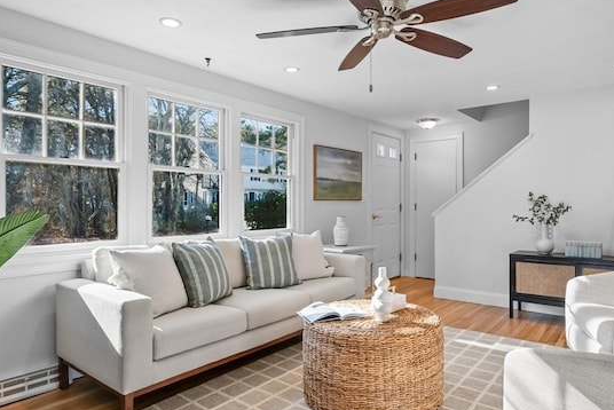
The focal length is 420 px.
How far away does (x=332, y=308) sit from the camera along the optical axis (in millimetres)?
2618

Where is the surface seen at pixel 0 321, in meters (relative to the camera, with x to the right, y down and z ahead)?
(-1.82, 0.69, 2.61)

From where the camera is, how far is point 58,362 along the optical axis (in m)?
2.78

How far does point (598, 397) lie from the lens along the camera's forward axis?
958 millimetres

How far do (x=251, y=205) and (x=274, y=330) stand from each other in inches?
61.6

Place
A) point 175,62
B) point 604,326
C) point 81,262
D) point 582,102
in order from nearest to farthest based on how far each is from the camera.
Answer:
1. point 604,326
2. point 81,262
3. point 175,62
4. point 582,102

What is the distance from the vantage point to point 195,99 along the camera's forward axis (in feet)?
12.2

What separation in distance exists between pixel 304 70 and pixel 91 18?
1.63 meters

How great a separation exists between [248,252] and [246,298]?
0.49m

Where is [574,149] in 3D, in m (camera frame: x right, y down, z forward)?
(2.77, -0.57, 4.27)

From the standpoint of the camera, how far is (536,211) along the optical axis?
440cm

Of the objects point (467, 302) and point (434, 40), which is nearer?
point (434, 40)

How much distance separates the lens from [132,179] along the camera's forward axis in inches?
129

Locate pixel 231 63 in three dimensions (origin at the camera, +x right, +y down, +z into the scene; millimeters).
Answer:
(-616, -1168, 3558)

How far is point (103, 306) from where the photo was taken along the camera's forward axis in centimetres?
231

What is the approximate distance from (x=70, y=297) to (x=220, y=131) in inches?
76.4

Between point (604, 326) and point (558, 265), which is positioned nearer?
point (604, 326)

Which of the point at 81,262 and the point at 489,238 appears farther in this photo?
the point at 489,238

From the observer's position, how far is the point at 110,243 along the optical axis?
3151 millimetres

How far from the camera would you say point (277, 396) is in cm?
256

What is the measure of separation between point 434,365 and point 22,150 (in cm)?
282

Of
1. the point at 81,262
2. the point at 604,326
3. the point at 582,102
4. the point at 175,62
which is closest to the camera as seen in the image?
the point at 604,326

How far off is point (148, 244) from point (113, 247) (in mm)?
314
